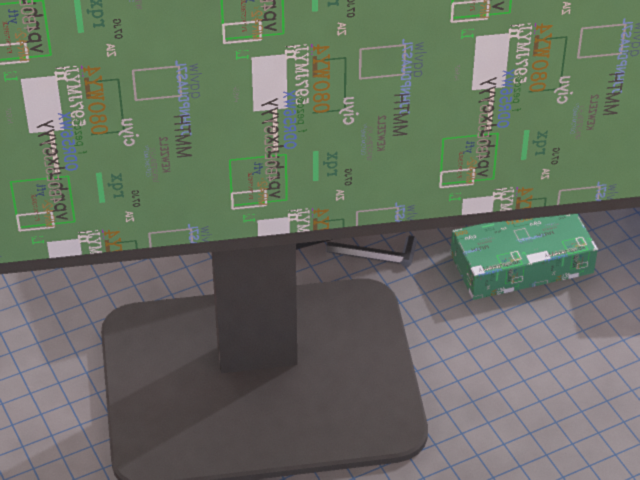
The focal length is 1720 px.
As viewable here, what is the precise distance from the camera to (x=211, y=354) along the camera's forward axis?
124.1 cm

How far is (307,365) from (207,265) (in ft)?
0.439

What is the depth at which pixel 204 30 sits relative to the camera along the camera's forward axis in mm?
996

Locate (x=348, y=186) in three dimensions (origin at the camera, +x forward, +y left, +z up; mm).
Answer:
(1102, -18, 34)

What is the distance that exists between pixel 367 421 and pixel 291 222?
168 millimetres

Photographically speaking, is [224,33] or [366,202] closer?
[224,33]

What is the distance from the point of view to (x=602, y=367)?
4.086 ft

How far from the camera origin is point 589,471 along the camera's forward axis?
118.0 centimetres

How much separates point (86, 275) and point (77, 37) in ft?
1.169

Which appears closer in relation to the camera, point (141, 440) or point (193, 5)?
point (193, 5)

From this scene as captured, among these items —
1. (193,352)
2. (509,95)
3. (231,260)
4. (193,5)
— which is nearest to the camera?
(193,5)

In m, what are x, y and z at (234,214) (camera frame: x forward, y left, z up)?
(1.104, 0.055, 0.016)

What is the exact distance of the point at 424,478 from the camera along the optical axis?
1176mm

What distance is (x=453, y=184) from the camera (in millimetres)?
1114

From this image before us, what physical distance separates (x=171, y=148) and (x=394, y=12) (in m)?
0.163

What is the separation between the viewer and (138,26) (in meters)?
0.987

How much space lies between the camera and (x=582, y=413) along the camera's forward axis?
3.988ft

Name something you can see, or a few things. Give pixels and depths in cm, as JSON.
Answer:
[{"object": "box", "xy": [522, 253], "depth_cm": 128.8}]
